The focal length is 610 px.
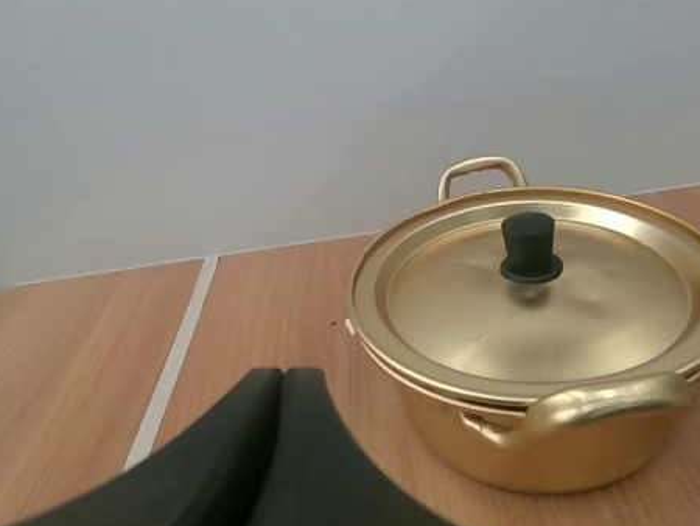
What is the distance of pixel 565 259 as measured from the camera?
0.922 ft

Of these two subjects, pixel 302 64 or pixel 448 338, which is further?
pixel 302 64

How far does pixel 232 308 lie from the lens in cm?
43.7

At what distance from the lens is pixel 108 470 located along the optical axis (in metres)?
0.318

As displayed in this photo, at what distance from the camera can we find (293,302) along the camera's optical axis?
43.0 centimetres

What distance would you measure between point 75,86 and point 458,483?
1.223ft

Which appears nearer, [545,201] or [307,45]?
[545,201]

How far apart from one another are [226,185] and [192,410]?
0.194 m

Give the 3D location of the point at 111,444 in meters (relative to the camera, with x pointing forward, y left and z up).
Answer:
(0.336, 0.132, -0.100)

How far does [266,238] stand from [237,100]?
0.118 metres

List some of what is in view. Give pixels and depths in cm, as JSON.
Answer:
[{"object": "pot", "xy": [549, 408], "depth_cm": 19.2}]

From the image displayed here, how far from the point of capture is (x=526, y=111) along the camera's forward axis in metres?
0.446

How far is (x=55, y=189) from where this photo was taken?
1.568ft

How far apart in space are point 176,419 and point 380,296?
0.144m

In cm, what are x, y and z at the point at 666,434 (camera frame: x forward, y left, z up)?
(24.8, -12.9, -7.0)

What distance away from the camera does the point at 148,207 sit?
487 millimetres

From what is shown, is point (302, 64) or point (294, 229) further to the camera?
point (294, 229)

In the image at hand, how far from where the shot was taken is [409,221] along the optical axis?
34.2 centimetres
